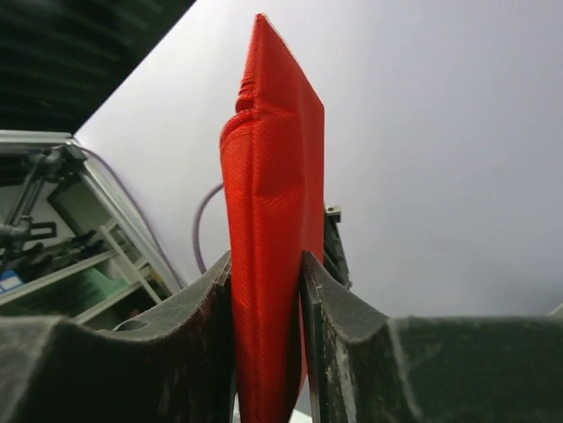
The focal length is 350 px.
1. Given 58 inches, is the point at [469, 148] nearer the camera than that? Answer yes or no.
Yes.
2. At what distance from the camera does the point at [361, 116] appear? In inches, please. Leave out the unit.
26
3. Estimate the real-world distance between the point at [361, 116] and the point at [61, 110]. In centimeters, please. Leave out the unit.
302
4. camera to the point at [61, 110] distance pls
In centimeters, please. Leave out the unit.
282
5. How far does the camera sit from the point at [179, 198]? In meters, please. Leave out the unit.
0.79
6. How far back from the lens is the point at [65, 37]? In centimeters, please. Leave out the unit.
234
